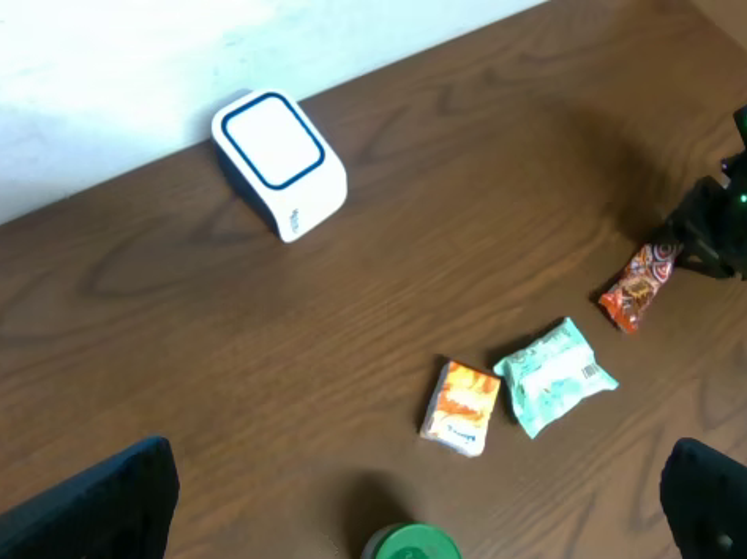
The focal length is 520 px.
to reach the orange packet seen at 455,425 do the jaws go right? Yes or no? Yes
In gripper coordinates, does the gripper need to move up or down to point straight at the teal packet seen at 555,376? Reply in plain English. To aim directly at the teal packet seen at 555,376, the end effector must shift, in its own frame, down.
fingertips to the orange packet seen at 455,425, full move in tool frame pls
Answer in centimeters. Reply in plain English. In the end effector's own frame, reaching the orange packet seen at 455,425 takes a move of 3.5 centimeters to the right, 24.0 centimeters down and 28.3 centimeters forward.
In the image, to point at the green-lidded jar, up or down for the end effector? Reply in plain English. For the jaws to point directly at the green-lidded jar, the camera frame direction is down.
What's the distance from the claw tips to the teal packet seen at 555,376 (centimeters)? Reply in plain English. Right now, the teal packet seen at 555,376 is 43.1 centimeters from the gripper tips.
